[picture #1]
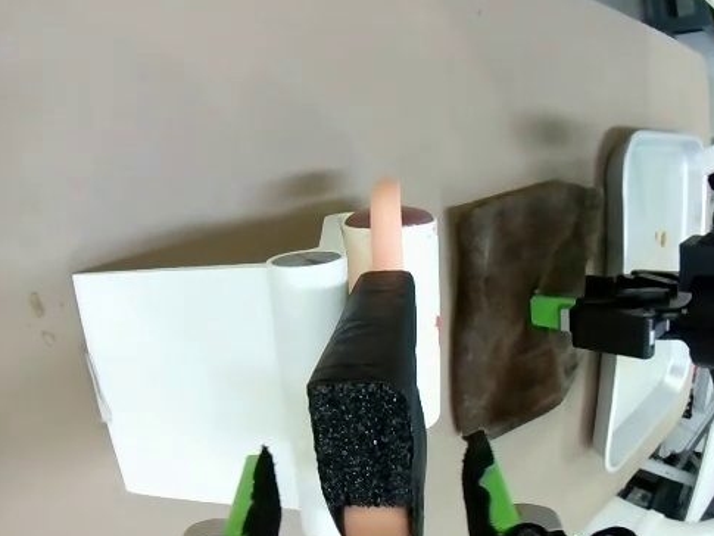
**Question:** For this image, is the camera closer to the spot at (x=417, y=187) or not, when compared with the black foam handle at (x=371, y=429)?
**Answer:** no

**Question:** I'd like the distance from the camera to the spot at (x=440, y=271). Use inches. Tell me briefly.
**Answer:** Roughly 13.0 inches from the viewpoint.

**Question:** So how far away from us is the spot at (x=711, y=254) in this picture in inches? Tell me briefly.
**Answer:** I'd say 11.4 inches.

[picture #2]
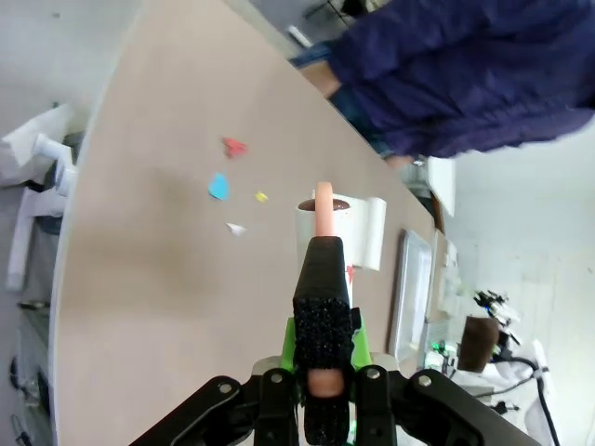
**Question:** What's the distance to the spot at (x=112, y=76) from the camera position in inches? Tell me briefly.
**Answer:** About 9.7 inches.

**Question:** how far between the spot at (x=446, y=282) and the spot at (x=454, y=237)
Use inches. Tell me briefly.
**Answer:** ~67.3 inches

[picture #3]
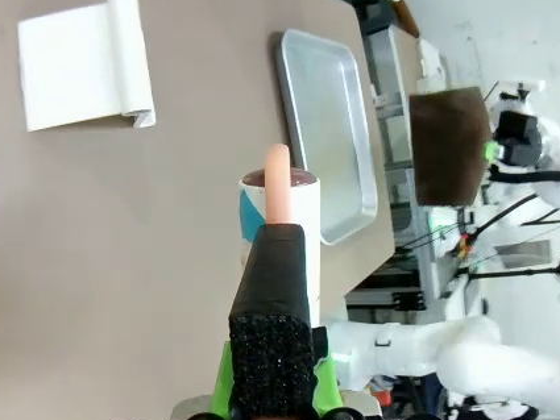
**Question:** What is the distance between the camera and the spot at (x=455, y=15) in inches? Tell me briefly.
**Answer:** 134.2 inches.

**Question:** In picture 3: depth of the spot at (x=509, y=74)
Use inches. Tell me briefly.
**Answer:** About 128.8 inches.

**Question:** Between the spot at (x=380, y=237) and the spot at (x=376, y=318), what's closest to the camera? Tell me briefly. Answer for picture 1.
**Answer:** The spot at (x=376, y=318) is the nearer one.

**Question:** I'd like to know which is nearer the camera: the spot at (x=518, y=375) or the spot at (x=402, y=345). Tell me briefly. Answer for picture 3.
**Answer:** The spot at (x=518, y=375), it seems.

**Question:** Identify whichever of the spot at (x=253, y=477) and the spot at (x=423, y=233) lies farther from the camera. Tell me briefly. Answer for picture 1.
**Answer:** The spot at (x=423, y=233) is the more distant one.

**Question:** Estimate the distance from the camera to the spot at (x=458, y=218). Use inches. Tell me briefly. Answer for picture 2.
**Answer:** I'd say 148.1 inches.

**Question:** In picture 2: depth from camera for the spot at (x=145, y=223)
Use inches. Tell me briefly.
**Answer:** The camera is 11.2 inches from the spot at (x=145, y=223).

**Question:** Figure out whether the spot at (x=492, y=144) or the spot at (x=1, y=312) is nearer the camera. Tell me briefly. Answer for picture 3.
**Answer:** That's the spot at (x=1, y=312).

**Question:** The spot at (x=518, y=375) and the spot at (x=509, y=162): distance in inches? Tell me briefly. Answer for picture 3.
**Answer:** Estimated: 14.3 inches.

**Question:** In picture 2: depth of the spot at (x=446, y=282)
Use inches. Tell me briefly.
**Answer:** Close to 89.1 inches.

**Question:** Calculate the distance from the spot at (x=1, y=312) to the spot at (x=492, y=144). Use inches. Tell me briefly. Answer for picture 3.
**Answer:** Straight line: 25.0 inches.

